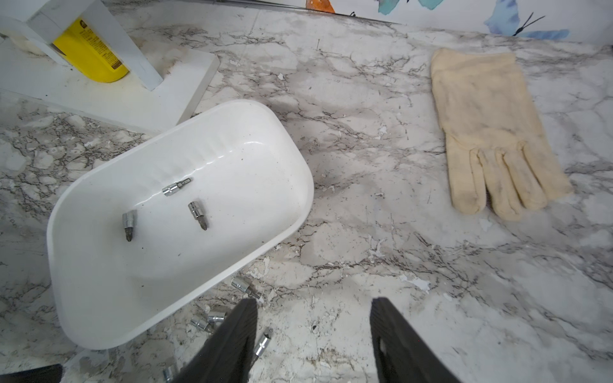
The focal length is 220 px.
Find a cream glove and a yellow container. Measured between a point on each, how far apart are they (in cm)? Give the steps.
Cream glove: pixel (501, 156), depth ≈ 27.5 cm
Yellow container: pixel (79, 45), depth ≈ 27.3 cm
Offset in the image plane ≈ 55.4 cm
Depth offset = 27.5 - 27.3 = 0.2 cm
Distance = sqrt(offset in the image plane^2 + depth offset^2) = sqrt(55.4^2 + 0.2^2) = 55.4 cm
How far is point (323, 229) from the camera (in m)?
0.260
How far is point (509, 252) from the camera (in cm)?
24.4
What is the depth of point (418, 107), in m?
0.315
